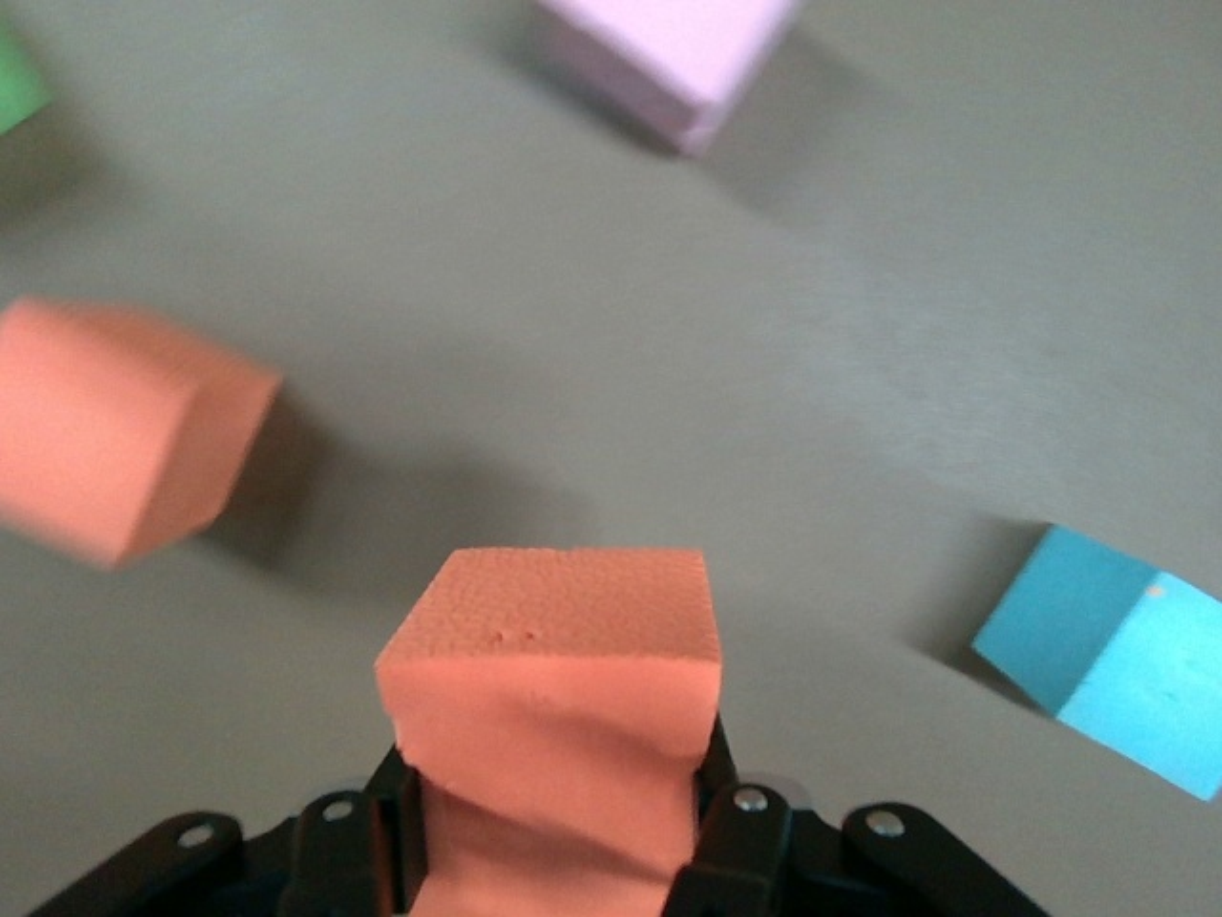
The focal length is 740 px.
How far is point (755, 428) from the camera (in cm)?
28.2
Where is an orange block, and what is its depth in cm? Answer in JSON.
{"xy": [548, 679], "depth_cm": 12.3}
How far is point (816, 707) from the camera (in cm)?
30.0
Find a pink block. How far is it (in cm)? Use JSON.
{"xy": [673, 62], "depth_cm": 20.9}
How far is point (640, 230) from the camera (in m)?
0.272
